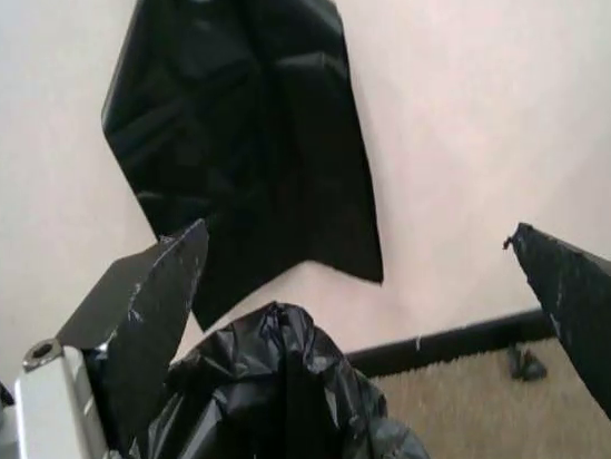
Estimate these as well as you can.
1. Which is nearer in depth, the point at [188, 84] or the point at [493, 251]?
The closer one is the point at [188, 84].
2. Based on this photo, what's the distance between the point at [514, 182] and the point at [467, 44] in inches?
Roughly 6in in a straight line.
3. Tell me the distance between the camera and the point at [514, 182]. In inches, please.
Close to 18in.
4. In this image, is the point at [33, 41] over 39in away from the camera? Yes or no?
no
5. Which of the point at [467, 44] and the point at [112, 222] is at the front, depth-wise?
Should be the point at [467, 44].
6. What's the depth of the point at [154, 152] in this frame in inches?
Around 17in.
